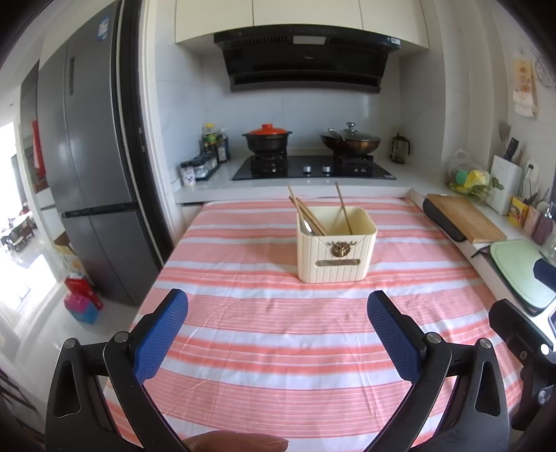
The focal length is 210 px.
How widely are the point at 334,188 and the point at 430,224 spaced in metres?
0.398

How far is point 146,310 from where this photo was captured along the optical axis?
39.3cm

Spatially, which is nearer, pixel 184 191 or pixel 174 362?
pixel 174 362

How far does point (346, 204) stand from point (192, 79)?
103.8 centimetres

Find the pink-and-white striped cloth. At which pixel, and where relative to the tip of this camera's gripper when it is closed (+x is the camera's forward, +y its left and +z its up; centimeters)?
[278, 334], offset (22.3, -0.5, -15.2)

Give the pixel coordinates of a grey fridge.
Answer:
(87, 173)

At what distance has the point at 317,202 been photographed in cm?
79.9

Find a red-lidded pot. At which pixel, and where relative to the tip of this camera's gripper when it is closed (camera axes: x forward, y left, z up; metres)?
[267,137], offset (0.801, 0.041, 0.466)

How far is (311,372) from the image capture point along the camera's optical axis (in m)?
0.285

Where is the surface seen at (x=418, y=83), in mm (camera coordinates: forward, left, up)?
(790, -796, 818)

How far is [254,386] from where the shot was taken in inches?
10.55

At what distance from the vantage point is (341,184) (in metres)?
0.812

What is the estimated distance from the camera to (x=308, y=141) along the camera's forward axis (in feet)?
4.103

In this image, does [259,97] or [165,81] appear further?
[259,97]

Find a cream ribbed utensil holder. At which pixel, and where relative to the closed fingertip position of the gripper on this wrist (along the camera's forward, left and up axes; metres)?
(336, 246), offset (0.270, -0.116, 0.003)

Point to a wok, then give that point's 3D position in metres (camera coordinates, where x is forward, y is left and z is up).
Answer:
[349,140], at (0.865, -0.330, 0.401)

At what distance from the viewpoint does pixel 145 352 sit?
0.063 meters

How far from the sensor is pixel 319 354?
1.024 feet

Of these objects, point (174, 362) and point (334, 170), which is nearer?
point (174, 362)

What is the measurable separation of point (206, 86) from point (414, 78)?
1255mm

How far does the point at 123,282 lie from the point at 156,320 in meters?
1.419

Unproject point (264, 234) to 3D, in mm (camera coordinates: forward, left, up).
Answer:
(625, 32, -13)

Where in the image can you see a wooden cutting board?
[464, 217]
